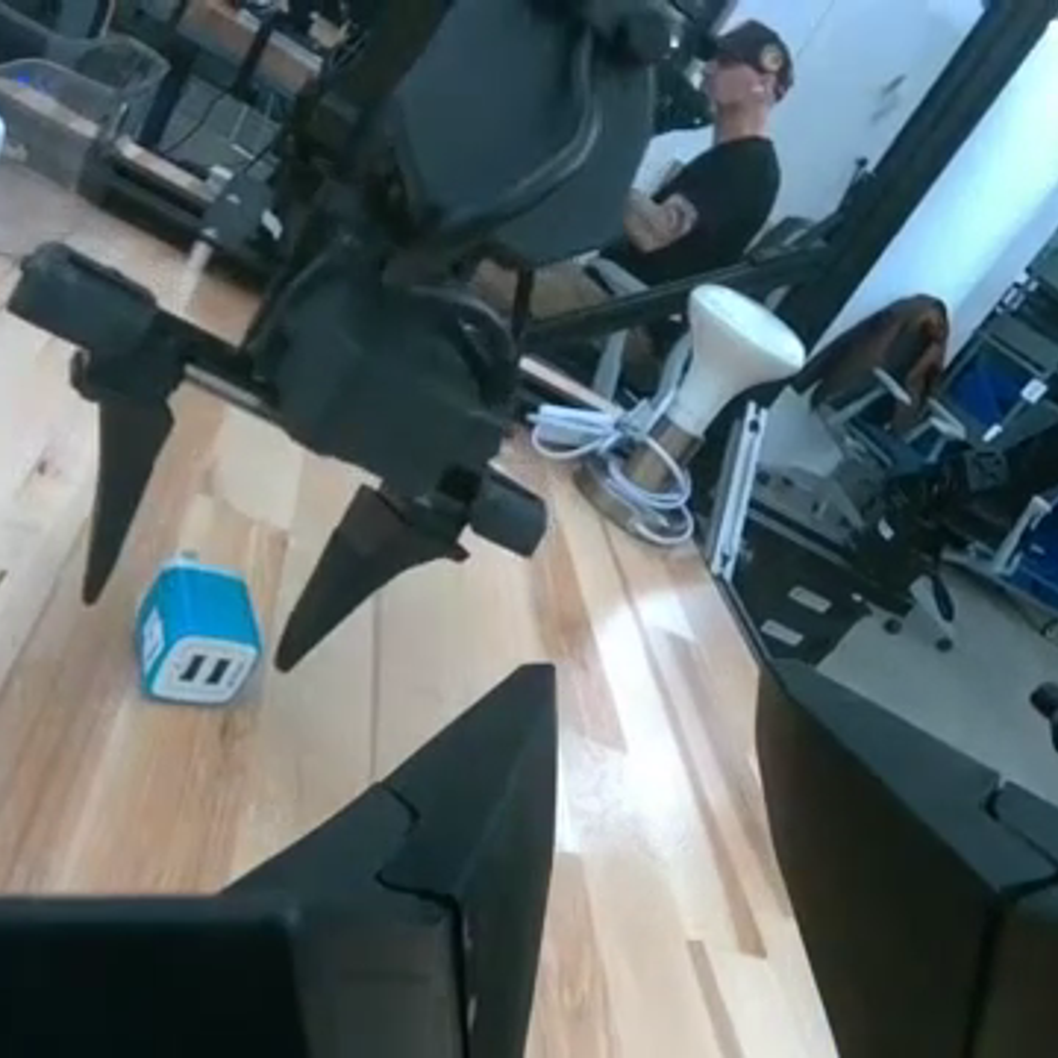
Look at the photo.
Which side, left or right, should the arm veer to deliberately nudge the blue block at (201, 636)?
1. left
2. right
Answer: 1.
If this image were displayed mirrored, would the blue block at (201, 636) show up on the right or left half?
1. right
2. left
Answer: 1.
